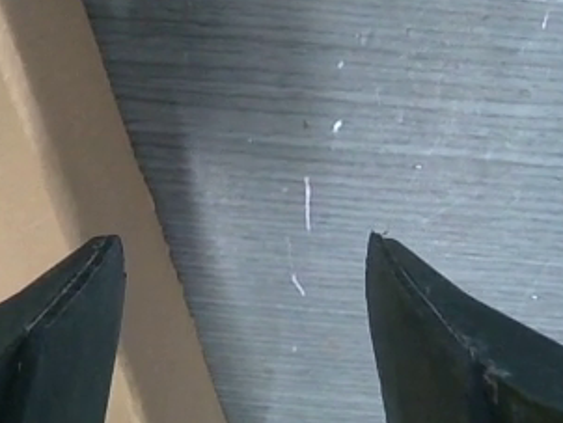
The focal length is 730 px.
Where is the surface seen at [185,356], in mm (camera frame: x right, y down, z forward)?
(-28, 41, 213)

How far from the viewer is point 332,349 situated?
0.235 meters

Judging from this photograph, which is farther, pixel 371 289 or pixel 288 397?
pixel 288 397

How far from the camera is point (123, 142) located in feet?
0.656

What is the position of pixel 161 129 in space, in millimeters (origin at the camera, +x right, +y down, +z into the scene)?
(-34, -24, 208)

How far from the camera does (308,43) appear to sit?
0.199 metres

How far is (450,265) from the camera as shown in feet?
0.737

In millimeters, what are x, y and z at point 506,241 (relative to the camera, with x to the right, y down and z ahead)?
(67, 9, 222)

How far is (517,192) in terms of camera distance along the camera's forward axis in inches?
8.51

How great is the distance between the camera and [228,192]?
0.706ft

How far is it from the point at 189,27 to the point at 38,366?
0.127 m

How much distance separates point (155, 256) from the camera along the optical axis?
207 mm

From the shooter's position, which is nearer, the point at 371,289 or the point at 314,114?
the point at 371,289

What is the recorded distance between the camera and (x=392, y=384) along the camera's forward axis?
0.124 metres

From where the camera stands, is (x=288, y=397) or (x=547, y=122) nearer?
(x=547, y=122)

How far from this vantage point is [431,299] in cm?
10.8

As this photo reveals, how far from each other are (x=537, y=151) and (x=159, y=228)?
0.367 feet

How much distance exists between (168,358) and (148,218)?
0.127 feet

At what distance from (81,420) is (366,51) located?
12.8cm

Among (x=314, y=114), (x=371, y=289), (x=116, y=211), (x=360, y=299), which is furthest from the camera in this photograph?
(x=360, y=299)

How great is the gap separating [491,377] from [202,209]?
0.147 m

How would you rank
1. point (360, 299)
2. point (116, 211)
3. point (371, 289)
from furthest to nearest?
point (360, 299)
point (116, 211)
point (371, 289)

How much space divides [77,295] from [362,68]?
0.118 metres
